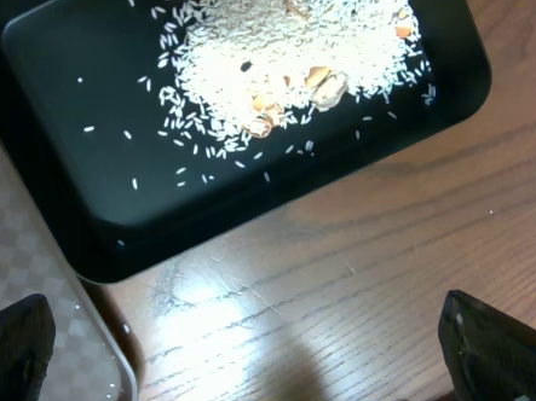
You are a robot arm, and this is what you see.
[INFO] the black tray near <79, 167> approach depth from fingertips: 6.8 inches
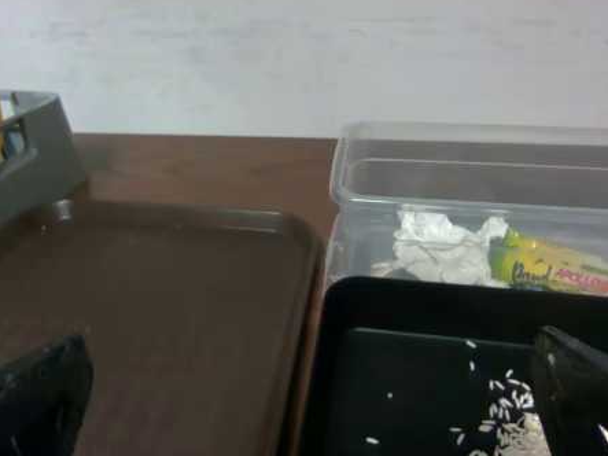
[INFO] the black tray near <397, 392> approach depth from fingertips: 5.2 inches
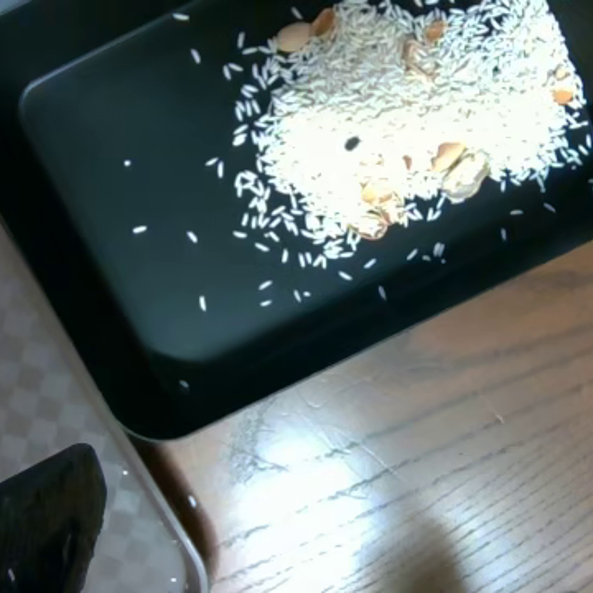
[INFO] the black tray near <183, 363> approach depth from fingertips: 6.2 inches
